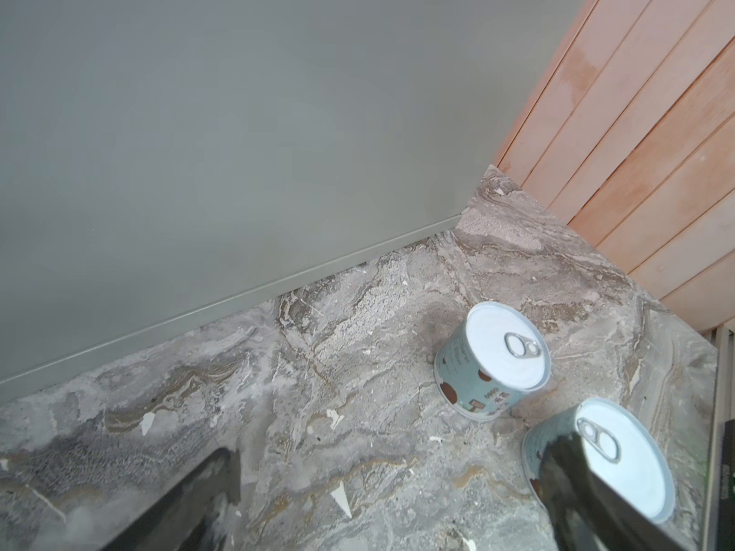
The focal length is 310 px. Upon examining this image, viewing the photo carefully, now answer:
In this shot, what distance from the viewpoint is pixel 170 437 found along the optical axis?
19.9cm

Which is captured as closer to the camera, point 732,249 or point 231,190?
point 231,190

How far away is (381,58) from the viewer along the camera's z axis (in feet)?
0.59

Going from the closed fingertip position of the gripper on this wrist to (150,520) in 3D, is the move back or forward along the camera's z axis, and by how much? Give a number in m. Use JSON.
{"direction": "back", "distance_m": 0.025}

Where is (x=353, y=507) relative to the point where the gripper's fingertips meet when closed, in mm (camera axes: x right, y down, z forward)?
(-14, 88, 106)

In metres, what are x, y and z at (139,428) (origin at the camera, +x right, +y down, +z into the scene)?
(-0.141, 0.089, 0.199)

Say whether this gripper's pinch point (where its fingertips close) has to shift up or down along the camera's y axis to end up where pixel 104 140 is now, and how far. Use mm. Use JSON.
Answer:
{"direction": "up", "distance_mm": 105}

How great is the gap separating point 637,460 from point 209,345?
12.64 inches

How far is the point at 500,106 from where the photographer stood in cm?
28.9

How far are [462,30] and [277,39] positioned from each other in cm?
12.8

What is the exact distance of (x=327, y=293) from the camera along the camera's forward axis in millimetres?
300

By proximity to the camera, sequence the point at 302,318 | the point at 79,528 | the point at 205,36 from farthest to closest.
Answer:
the point at 302,318 > the point at 79,528 > the point at 205,36

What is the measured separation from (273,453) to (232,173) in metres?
0.17

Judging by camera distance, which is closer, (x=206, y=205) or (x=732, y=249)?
(x=206, y=205)

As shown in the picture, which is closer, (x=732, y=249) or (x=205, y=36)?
(x=205, y=36)

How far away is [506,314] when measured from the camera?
258 mm

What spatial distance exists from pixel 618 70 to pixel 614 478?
580 millimetres

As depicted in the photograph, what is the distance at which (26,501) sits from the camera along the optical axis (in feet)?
0.55

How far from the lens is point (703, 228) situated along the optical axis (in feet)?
1.51

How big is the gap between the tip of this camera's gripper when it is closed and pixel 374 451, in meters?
0.15

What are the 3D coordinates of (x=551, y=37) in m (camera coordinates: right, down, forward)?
(0.159, -0.192, 0.263)

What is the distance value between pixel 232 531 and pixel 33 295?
0.15 meters

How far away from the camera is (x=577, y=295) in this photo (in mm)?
411

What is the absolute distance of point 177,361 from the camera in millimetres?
229

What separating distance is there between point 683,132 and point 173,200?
26.35 inches

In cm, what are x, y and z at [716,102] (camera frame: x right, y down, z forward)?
(49.9, -23.1, 41.7)

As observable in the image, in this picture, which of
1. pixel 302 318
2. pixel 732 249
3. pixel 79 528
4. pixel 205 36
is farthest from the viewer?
pixel 732 249
